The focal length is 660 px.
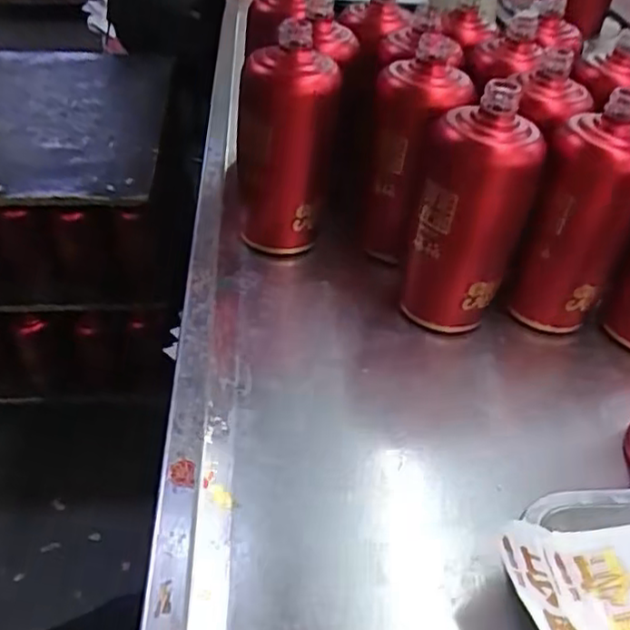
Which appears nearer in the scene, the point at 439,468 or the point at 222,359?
the point at 439,468

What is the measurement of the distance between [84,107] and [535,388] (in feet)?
3.25

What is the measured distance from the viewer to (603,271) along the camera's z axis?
534mm

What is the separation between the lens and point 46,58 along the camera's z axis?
1.30 m

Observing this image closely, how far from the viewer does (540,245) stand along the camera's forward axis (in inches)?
20.58

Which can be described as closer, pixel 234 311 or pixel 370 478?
pixel 370 478

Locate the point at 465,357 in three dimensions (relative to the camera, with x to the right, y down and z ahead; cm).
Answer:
(12.2, 3.4, 53.4)

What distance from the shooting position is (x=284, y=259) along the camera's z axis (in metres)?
0.61

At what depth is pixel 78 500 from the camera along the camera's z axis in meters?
1.17

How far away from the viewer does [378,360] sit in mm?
512

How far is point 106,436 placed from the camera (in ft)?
3.96

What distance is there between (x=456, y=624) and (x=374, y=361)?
0.667ft

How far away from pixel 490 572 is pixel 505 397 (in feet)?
0.52

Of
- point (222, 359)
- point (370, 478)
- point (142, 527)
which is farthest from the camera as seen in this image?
point (142, 527)

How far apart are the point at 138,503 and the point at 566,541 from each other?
945 millimetres

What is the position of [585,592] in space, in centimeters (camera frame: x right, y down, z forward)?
(15.1, 15.5, 36.9)

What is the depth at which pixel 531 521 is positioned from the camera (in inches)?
15.11

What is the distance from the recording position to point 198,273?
55.5 cm

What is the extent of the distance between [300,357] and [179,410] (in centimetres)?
11.0

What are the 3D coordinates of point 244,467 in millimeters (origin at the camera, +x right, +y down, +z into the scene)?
(-45, 98, 425)

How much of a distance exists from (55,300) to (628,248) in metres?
0.90

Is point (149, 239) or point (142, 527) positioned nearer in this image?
point (149, 239)

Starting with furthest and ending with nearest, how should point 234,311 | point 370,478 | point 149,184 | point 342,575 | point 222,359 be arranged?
1. point 149,184
2. point 234,311
3. point 222,359
4. point 370,478
5. point 342,575
